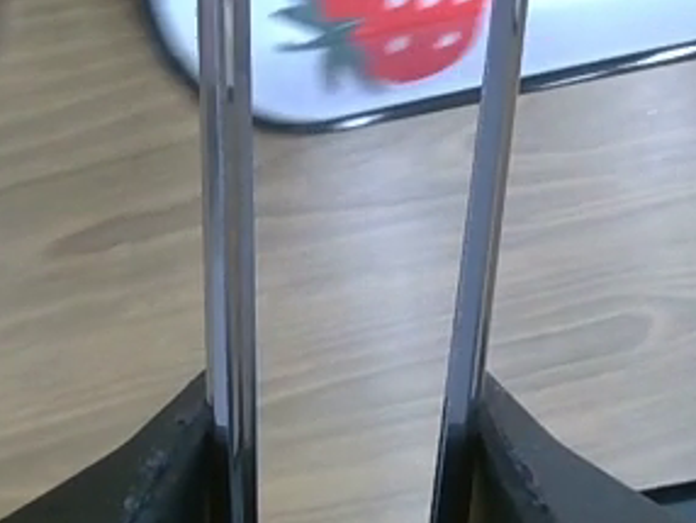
What distance separates point column 419, row 35 from the camera?
=> 27.5 centimetres
Tell me how far into the scene point column 341, row 169 sits, measured from the camera.
=> 29.4 centimetres
Does point column 422, row 268 fall at a range of less than 50 centimetres from the camera? Return a boolean.
=> true
Estimate the distance that separates point column 422, row 268 and point column 288, row 485.
=> 9.4 centimetres
What's the camera's distance to point column 358, row 210?
=> 30.0 centimetres
